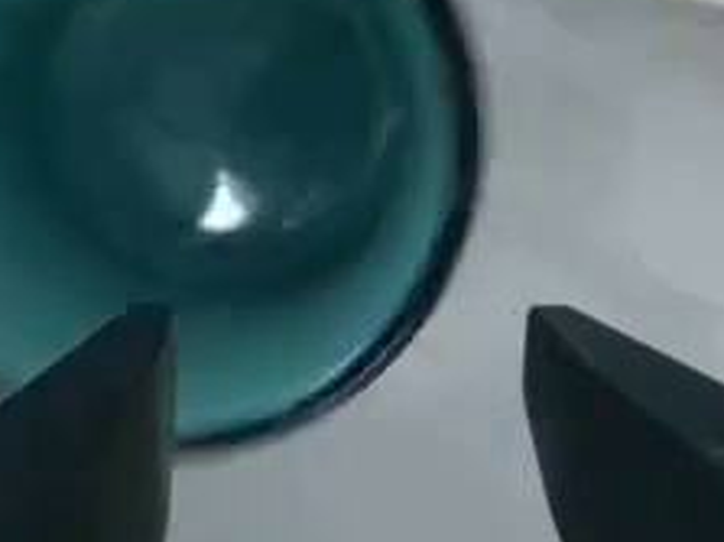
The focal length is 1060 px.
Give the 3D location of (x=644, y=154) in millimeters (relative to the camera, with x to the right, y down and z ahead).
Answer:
(70, -30, 270)

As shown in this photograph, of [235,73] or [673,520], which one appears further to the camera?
[235,73]

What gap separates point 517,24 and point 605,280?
69 mm

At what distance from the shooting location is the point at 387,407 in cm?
28.6

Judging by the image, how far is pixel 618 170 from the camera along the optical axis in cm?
27.1

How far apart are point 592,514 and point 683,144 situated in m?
0.193

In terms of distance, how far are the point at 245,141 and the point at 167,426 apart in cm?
17.2

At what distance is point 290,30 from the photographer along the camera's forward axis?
0.256 meters

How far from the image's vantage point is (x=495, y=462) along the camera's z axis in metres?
0.288

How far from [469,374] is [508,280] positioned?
0.027 metres

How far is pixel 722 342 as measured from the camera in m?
0.279

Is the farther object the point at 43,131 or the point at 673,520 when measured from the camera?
the point at 43,131

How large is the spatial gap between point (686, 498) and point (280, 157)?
0.643 feet

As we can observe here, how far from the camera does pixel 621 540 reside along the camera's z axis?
0.088 metres

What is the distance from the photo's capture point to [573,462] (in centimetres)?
9.6

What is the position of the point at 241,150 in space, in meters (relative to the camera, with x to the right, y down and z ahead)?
(-0.031, -0.031, 0.263)

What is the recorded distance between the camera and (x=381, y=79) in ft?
0.844

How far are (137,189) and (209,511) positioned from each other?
93mm

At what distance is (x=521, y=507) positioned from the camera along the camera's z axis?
0.953 ft

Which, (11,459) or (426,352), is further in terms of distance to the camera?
(426,352)

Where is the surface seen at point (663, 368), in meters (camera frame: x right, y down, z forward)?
(0.025, 0.008, 0.091)
